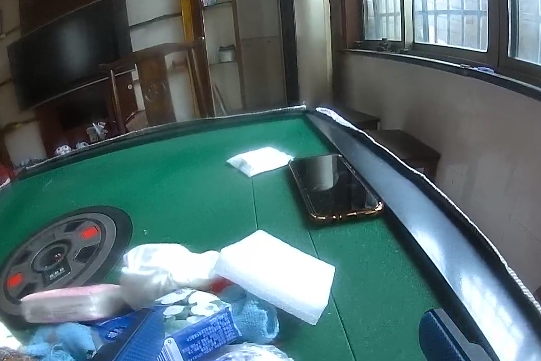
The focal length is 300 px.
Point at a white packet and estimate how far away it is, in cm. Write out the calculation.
Location: (257, 159)
Opposite edges: (235, 168), (286, 153)
Apparent span = √((286 - 235)² + (168 - 153)²) = 53 px
Real span ≈ 8.2 cm
Distance from the camera = focal length · real span / apparent span = 300 · 8.2 / 53 = 46.4 cm
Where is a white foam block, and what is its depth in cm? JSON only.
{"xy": [278, 276], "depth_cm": 17.3}
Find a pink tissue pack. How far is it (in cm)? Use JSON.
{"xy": [71, 303], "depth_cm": 17.5}
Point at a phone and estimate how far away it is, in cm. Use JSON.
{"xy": [334, 188], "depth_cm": 34.5}
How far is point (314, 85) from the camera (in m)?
1.892
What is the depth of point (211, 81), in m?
2.069
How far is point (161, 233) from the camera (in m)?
0.310
